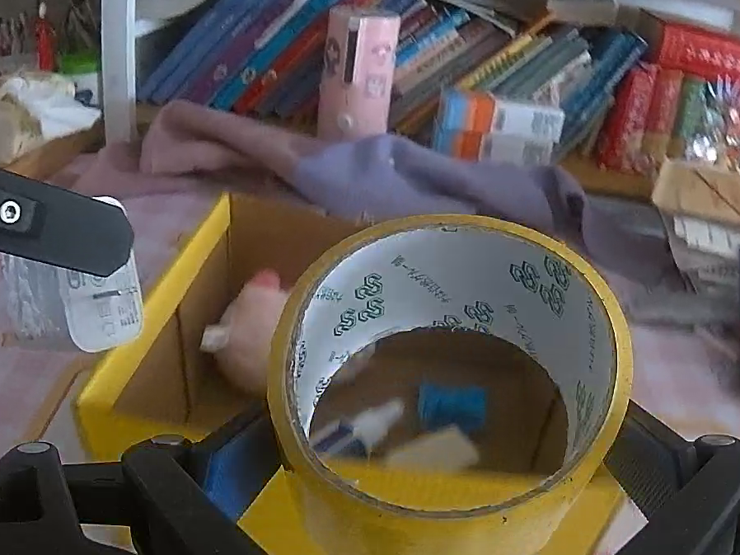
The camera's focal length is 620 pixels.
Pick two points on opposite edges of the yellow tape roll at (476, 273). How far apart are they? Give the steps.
Real size: about 6.8 cm
Edge pixels: (268, 396), (629, 396)
Size in the image = 629 - 268 = 361 px
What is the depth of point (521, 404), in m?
0.419
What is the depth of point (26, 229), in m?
0.109
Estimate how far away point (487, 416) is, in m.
0.404
